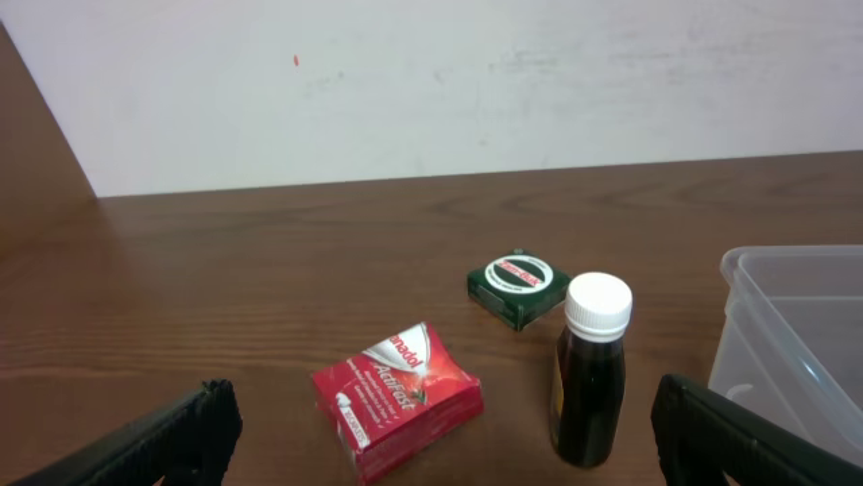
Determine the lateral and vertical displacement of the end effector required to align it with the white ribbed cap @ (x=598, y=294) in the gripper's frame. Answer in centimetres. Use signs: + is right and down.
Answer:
(7.8, 4.1)
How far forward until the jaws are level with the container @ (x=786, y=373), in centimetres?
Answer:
9.2
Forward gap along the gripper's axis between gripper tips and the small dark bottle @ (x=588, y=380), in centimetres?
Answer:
9.5
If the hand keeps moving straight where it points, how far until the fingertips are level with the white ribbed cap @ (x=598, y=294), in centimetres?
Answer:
10.5
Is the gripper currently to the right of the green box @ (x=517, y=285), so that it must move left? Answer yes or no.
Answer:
no
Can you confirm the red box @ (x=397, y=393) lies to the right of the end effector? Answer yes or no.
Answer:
no
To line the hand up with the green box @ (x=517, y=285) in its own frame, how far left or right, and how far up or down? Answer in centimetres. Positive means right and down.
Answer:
(6.7, 11.5)
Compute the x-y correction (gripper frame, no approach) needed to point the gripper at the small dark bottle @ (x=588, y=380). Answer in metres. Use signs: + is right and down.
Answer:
(0.077, 0.084)
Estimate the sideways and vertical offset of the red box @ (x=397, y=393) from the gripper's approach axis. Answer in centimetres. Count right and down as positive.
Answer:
(-2.2, 12.4)
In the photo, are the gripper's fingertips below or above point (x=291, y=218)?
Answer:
below
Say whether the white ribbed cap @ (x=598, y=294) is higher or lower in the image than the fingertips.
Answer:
higher
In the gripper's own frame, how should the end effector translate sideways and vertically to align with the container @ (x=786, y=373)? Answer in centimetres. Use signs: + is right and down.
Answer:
(17.2, 7.7)
